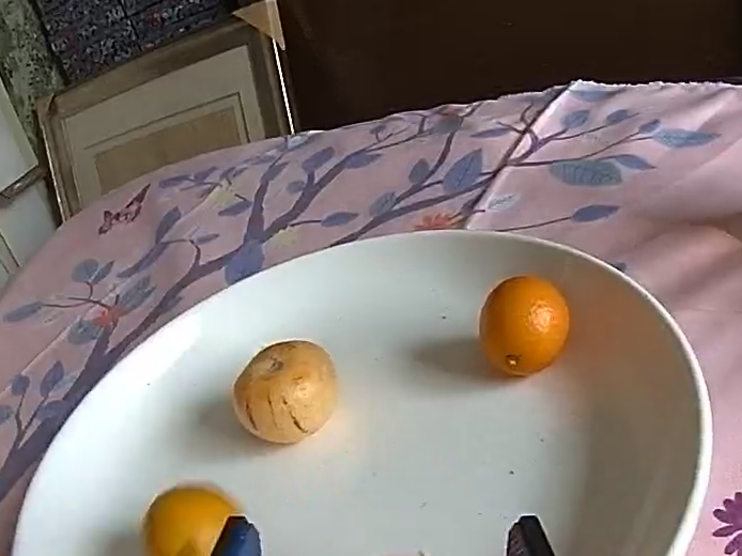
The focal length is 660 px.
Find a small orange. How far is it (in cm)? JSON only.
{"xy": [527, 321], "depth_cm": 24.2}
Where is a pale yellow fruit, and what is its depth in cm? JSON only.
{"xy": [283, 394], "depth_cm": 24.5}
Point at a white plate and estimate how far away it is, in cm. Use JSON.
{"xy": [437, 451], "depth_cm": 24.0}
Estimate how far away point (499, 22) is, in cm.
96.2
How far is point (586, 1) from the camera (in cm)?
89.0
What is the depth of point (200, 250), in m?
0.450
